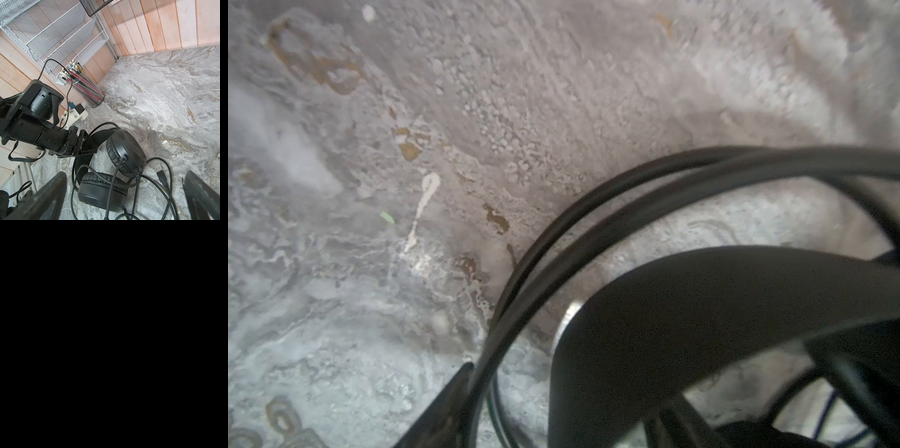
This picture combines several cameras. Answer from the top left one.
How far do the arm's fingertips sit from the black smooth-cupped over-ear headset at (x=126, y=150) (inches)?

5.8 in.

